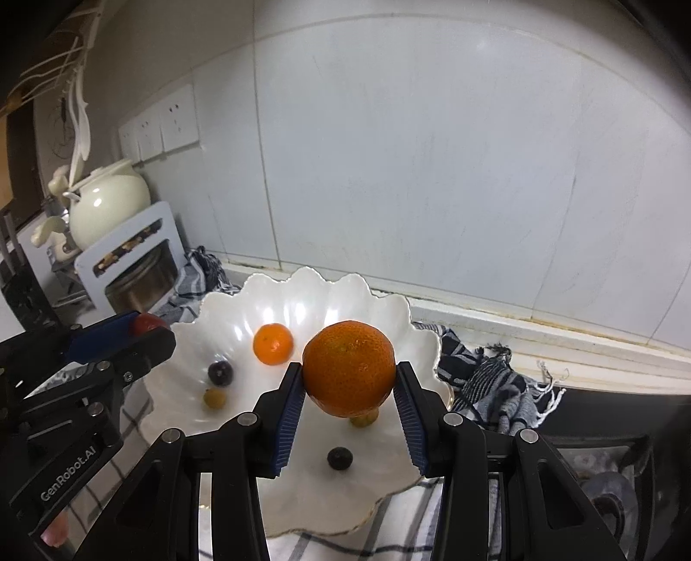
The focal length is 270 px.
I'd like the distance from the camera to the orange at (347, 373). 4.0 inches
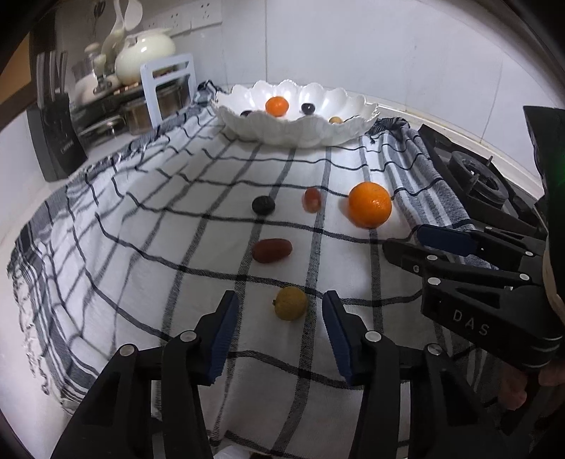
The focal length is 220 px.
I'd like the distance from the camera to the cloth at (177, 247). 7.2 inches
